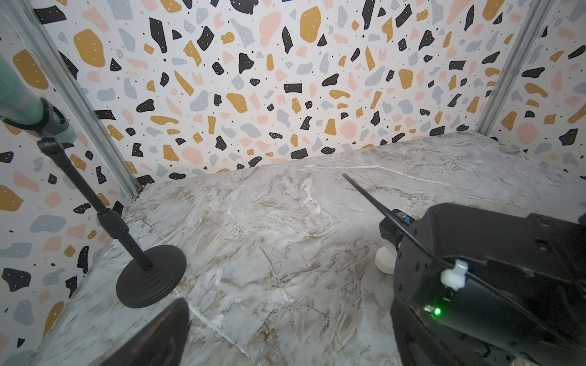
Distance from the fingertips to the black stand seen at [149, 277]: thirty-seven centimetres.
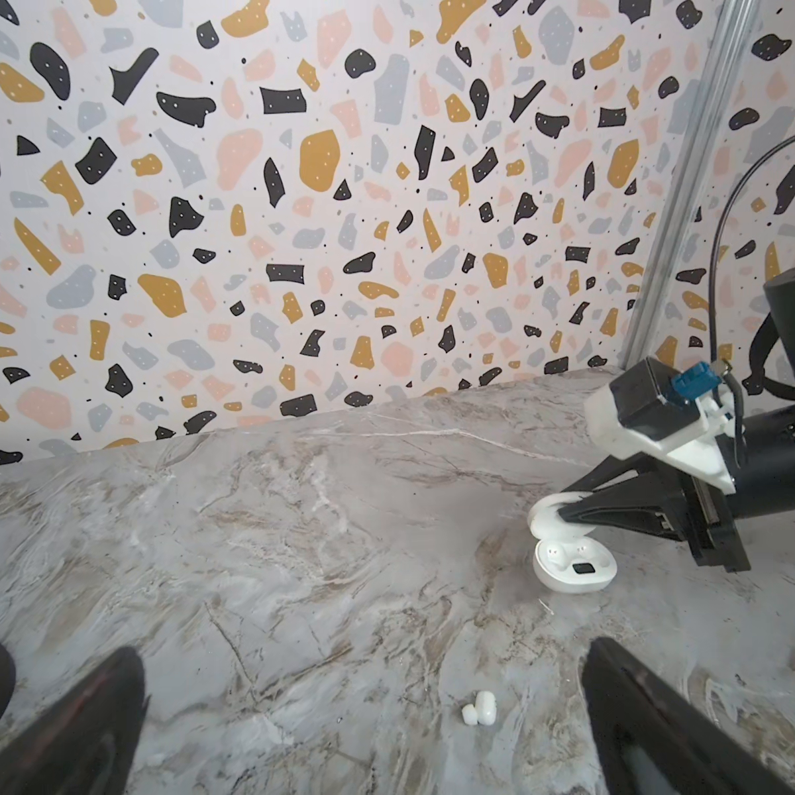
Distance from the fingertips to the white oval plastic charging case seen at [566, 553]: twenty-eight centimetres.
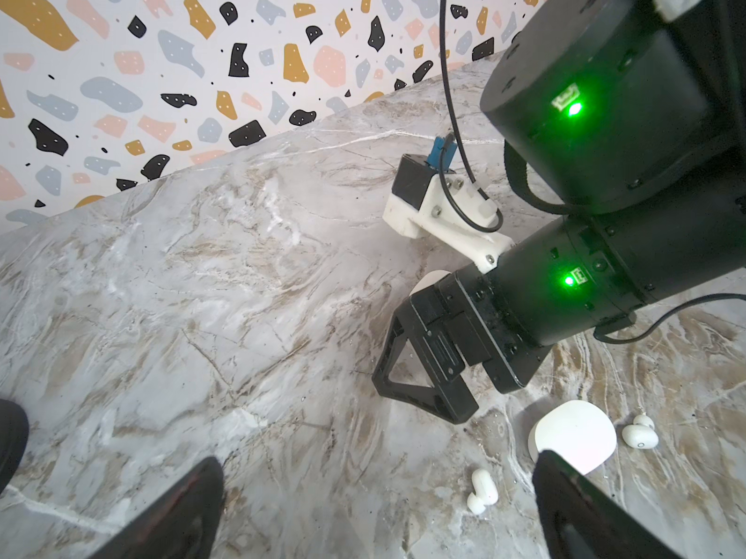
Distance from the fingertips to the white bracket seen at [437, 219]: fifteen centimetres.
